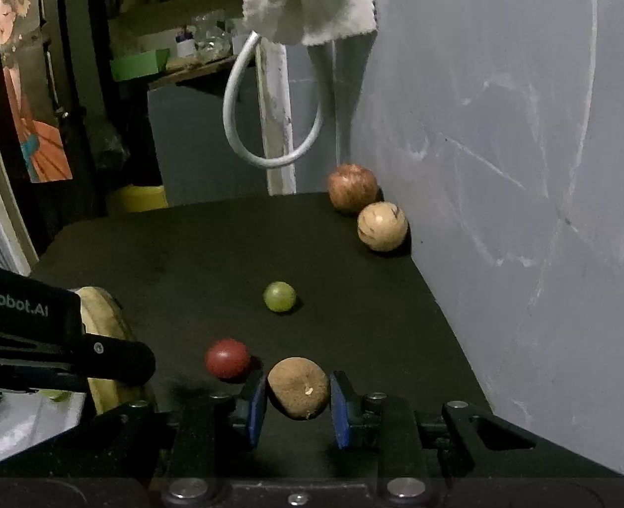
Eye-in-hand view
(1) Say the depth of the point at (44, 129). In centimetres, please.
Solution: Roughly 127.4 cm
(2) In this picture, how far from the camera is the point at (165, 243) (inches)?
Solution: Roughly 17.2 in
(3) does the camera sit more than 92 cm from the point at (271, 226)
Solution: No
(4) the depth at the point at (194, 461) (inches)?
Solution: Roughly 2.4 in
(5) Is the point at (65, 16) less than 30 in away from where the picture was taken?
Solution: No
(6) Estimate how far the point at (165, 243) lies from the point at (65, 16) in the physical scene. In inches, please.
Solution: Roughly 54.1 in
